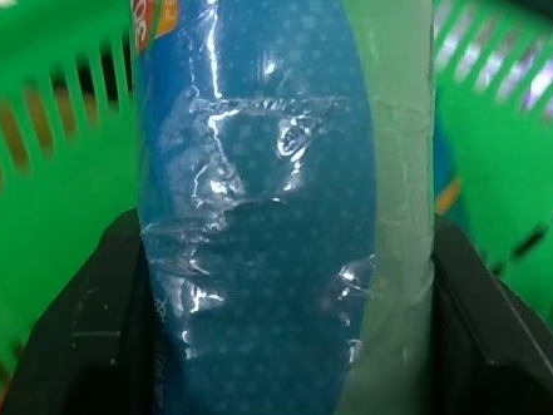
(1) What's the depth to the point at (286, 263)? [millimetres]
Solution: 64 mm
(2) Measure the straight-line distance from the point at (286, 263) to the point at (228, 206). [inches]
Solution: 0.4 in
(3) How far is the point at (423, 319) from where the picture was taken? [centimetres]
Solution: 6.9 cm
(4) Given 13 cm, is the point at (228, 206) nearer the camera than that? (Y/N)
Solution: Y
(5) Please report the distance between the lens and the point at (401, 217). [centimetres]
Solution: 6.7 cm
